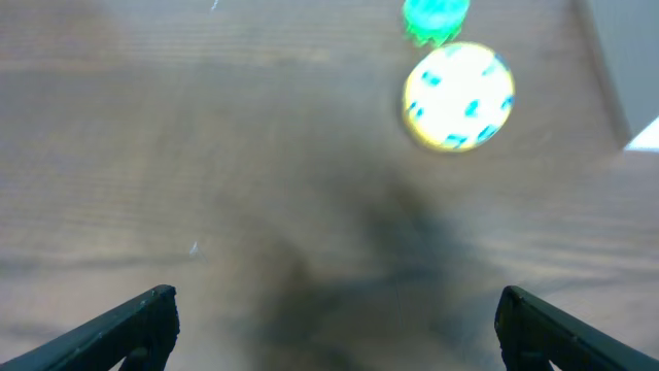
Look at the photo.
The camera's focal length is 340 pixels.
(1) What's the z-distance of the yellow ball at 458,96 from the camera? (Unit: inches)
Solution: 7.3
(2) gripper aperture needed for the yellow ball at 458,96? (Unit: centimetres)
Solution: 6.5
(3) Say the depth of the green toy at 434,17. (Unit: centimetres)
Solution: 27.3
